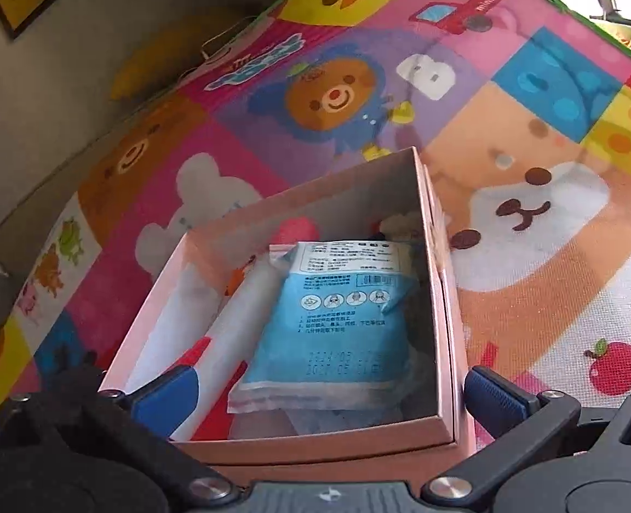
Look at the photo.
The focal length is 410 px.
<question>nearer the camera? pixel (442, 485) or the blue packet at (340, 324)</question>
<answer>pixel (442, 485)</answer>
<question>How far apart are the blue packet at (340, 324) and pixel (442, 485) in real space, point to point, in mm? Just the number.</question>
<answer>125</answer>
<question>Which is nearer to the camera, would you say: pixel (350, 111) or pixel (517, 221)?</question>
<answer>pixel (517, 221)</answer>
<question>which one is more distant pixel (342, 444) or pixel (364, 117)</question>
<answer>pixel (364, 117)</answer>
